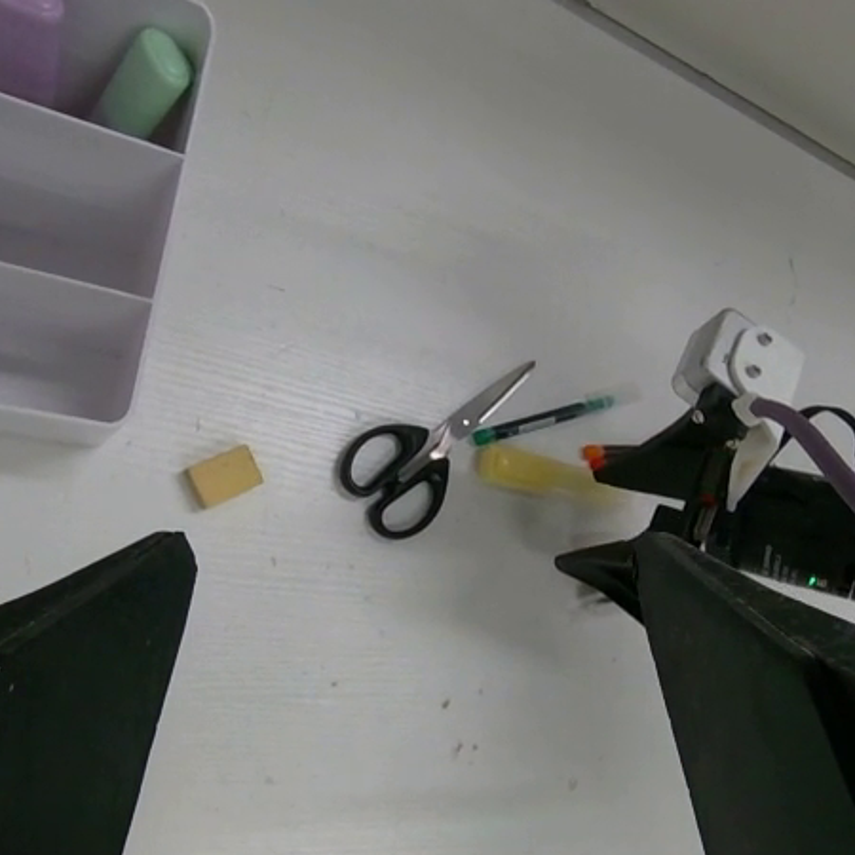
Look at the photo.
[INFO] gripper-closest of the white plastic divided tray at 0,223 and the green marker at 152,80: the green marker
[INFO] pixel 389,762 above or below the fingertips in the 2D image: below
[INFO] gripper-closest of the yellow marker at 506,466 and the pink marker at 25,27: the pink marker
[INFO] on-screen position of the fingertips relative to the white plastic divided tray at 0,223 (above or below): below
